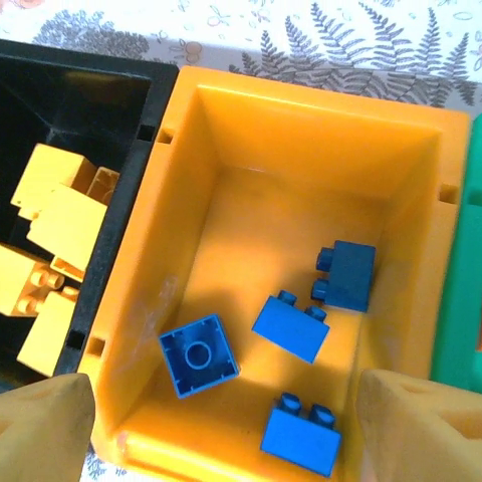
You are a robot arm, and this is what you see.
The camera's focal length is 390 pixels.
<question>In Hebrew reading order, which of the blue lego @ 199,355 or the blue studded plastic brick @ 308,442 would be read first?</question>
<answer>The blue studded plastic brick.</answer>
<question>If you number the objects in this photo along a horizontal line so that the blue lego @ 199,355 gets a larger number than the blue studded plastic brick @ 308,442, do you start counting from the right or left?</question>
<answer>Right.</answer>
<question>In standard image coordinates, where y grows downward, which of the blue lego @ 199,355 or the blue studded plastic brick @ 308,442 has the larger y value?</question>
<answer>The blue studded plastic brick.</answer>
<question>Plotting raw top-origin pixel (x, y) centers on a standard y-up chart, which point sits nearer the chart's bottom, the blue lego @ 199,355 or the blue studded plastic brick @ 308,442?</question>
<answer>The blue lego.</answer>
